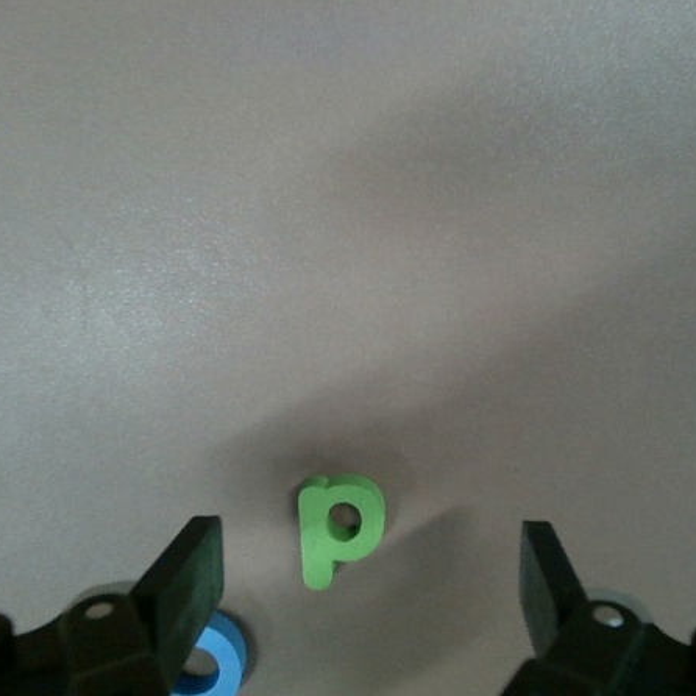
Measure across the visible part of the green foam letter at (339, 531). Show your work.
Real span ≈ 2.3 cm
Edge pixels: (301, 533), (382, 529)
Span in pixels = sqrt((382 - 301)^2 + (533 - 529)^2) = 81 px
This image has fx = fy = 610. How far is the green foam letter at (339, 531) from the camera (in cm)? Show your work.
Depth = focal length * real span / span in pixels = 610 * 2.3 / 81 = 17.3 cm
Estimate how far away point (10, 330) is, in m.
0.170
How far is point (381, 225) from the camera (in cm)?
16.9
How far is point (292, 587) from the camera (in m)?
0.187
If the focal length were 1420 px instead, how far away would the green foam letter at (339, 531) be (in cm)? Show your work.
Depth = focal length * real span / span in pixels = 1420 * 2.3 / 81 = 40.3 cm
